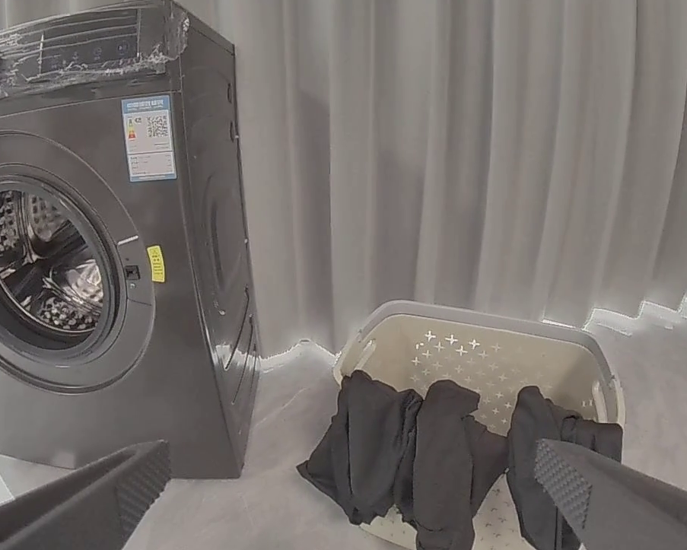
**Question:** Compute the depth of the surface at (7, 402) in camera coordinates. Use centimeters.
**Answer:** Roughly 63.2 cm

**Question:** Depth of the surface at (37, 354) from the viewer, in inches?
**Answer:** Roughly 23.5 in

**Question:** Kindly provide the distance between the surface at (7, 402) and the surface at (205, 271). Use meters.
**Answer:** Roughly 0.536 m

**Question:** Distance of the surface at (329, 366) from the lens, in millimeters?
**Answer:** Roughly 1104 mm

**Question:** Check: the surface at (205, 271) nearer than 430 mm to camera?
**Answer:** No

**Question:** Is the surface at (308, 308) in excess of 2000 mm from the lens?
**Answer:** No

